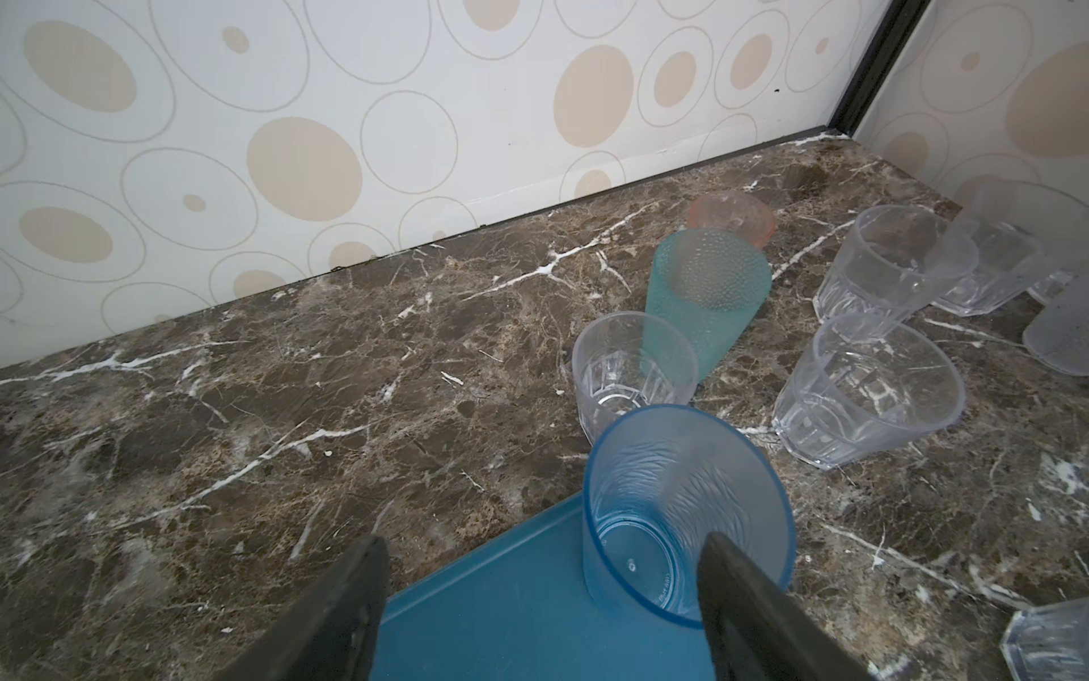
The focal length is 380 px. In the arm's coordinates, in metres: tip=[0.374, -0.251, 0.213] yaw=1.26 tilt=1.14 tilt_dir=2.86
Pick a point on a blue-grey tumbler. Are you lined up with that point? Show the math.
Blue-grey tumbler: at (678, 506)
Going straight down, the gripper lands at: (550, 626)
Gap right in the picture ≈ 0.082 m
Gap up in the picture ≈ 0.055 m
Picture right, in the arm's axes = (cos(yaw), sin(yaw)) = (cos(1.26), sin(1.26)) = (0.306, 0.952)
Picture up, in the arm's axes = (-sin(yaw), cos(yaw)) = (-0.952, 0.306)
Move = gap right * picture right + gap up * picture up = 0.082 * (0.306, 0.952) + 0.055 * (-0.952, 0.306) = (-0.027, 0.095) m
New position = tip + move = (0.374, -0.251) + (-0.027, 0.095) = (0.347, -0.156) m
Length of the move = sqrt((-0.027)^2 + 0.095^2) = 0.099 m
Lined up (within 0.02 m)? 0.099 >= 0.02, so no
